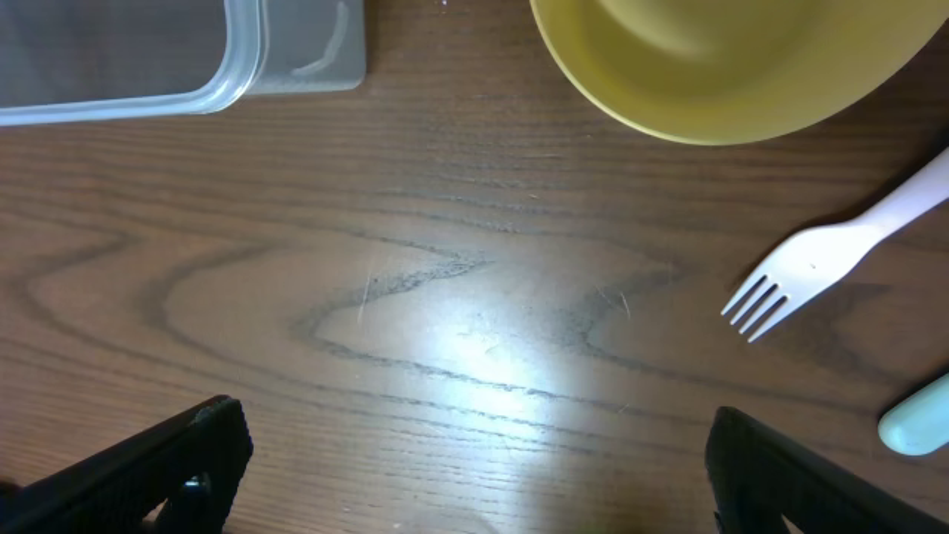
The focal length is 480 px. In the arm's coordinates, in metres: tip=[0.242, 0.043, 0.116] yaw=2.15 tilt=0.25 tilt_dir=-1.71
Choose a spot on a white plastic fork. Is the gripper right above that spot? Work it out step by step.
White plastic fork: at (819, 254)
Spot straight below the gripper: (526, 269)
Error right in the image ~ 0.115 m
Error up in the image ~ 0.015 m
Image right, in the arm's axes = (cos(yaw), sin(yaw)) = (cos(2.15), sin(2.15)) = (-0.547, 0.837)
Image up, in the arm's axes = (-sin(yaw), cos(yaw)) = (-0.837, -0.547)
Move = error right * image right + error up * image up = 0.115 * (-0.547, 0.837) + 0.015 * (-0.837, -0.547) = (-0.075, 0.088) m
Goal = tip + move = (0.242, 0.043) + (-0.075, 0.088) = (0.167, 0.131) m
Distance to move = sqrt((-0.075)**2 + 0.088**2) = 0.116 m
Lined up (within 0.02 m)? 0.116 >= 0.02, so no
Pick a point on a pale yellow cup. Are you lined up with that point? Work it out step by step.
Pale yellow cup: at (709, 71)
Spot straight below the gripper: (526, 269)
Error right in the image ~ 0.066 m
Error up in the image ~ 0.082 m
Image right, in the arm's axes = (cos(yaw), sin(yaw)) = (cos(2.15), sin(2.15)) = (-0.547, 0.837)
Image up, in the arm's axes = (-sin(yaw), cos(yaw)) = (-0.837, -0.547)
Move = error right * image right + error up * image up = 0.066 * (-0.547, 0.837) + 0.082 * (-0.837, -0.547) = (-0.105, 0.010) m
Goal = tip + move = (0.242, 0.043) + (-0.105, 0.010) = (0.137, 0.053) m
Distance to move = sqrt((-0.105)**2 + 0.010**2) = 0.105 m
Lined up (within 0.02 m)? 0.105 >= 0.02, so no
